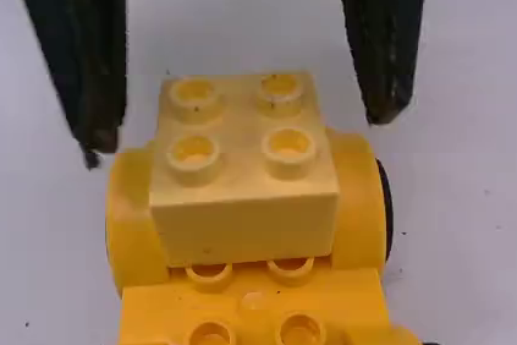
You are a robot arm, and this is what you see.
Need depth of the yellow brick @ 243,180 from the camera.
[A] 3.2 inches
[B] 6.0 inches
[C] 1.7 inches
A
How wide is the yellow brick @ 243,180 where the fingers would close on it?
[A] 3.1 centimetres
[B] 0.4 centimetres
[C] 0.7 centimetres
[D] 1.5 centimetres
A
